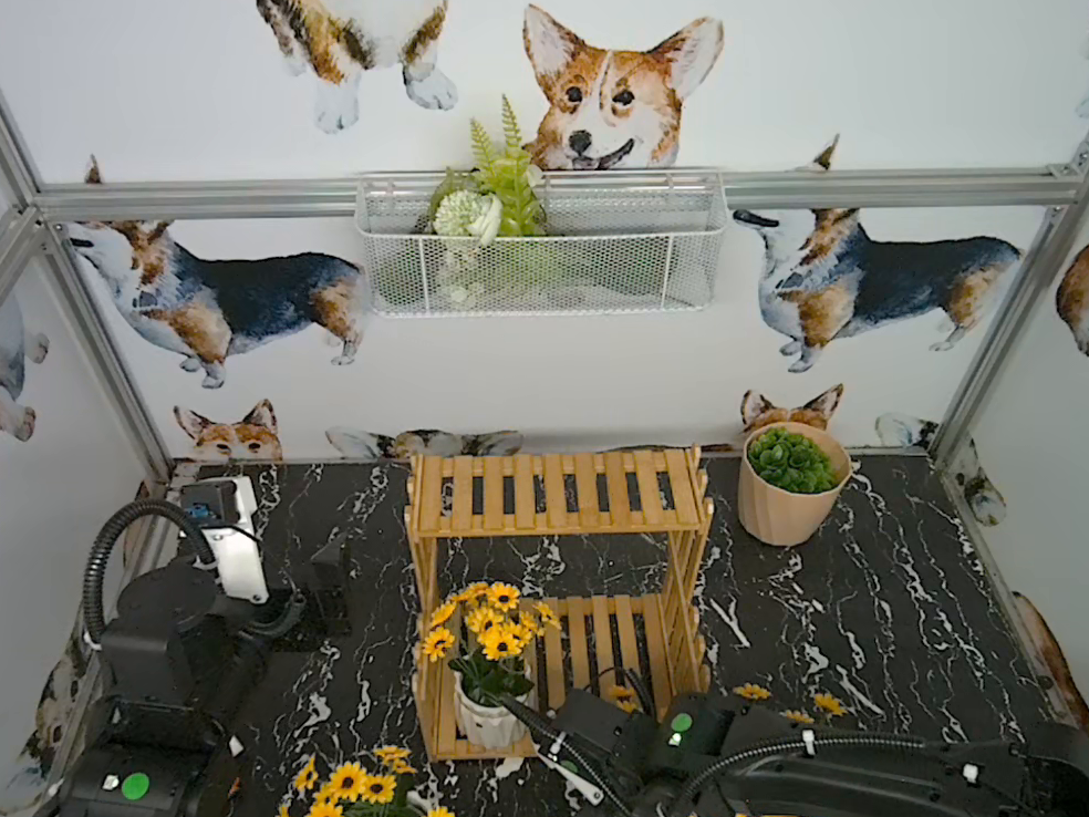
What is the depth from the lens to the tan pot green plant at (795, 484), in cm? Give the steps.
Actual size ≈ 16.6 cm
Edge pixels: (795, 422), (795, 545)
Size in the image = 545 − 422 = 123 px
Focal length ≈ 830 px
Distance = focal length × actual size / size in the image = 830 × 16.6 / 123 = 112.0 cm
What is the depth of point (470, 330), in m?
1.116
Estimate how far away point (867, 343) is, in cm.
113.9
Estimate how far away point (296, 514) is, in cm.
118.6
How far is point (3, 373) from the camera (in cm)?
89.5
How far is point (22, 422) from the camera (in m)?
0.926
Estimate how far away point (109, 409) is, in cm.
114.1
